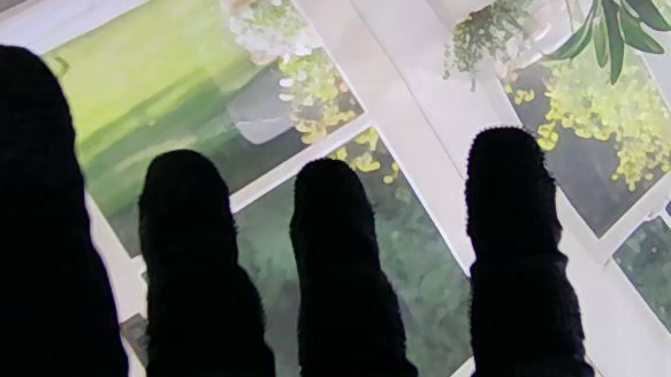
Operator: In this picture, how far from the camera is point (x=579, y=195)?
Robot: approx. 583 millimeters
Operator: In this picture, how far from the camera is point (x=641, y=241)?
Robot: approx. 593 millimeters
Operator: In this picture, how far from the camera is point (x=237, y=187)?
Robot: approx. 496 millimeters
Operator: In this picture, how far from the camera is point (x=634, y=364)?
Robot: approx. 559 millimeters
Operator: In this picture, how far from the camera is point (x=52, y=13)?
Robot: approx. 490 millimeters
